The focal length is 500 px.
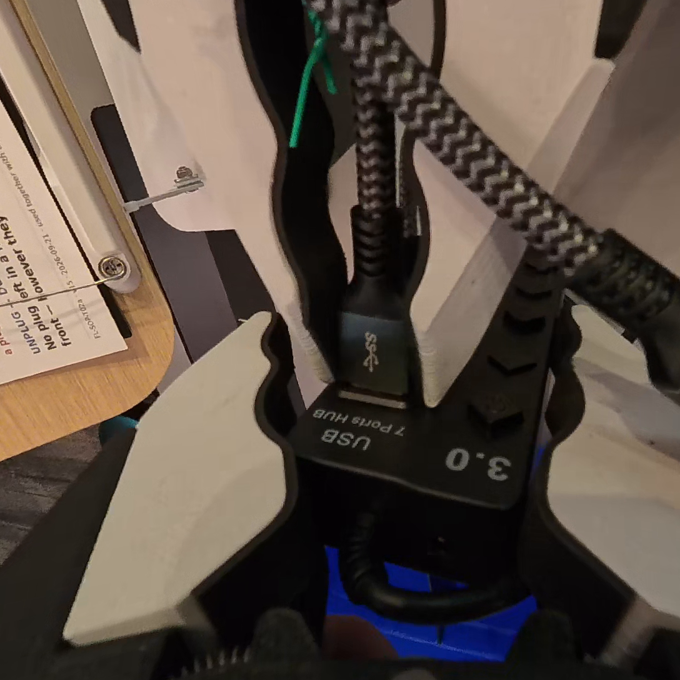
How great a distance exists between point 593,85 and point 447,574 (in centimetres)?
8.0

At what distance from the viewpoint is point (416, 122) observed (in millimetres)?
67

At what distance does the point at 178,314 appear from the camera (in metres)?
0.52

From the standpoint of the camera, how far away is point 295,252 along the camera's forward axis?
3.53 inches

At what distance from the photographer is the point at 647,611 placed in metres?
0.05

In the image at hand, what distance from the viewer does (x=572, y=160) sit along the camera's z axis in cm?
30.1

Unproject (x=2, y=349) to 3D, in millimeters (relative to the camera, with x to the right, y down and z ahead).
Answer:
(-157, 5, 271)

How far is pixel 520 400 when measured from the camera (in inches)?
3.90

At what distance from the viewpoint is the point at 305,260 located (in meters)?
0.09

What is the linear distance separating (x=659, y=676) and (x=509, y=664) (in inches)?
0.80

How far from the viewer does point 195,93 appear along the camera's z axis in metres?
0.08

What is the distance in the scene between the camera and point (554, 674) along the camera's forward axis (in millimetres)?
47

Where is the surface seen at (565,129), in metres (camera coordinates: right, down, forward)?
(0.030, -0.028, 0.063)

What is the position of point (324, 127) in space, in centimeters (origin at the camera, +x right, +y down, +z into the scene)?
(-0.2, -3.6, 8.9)
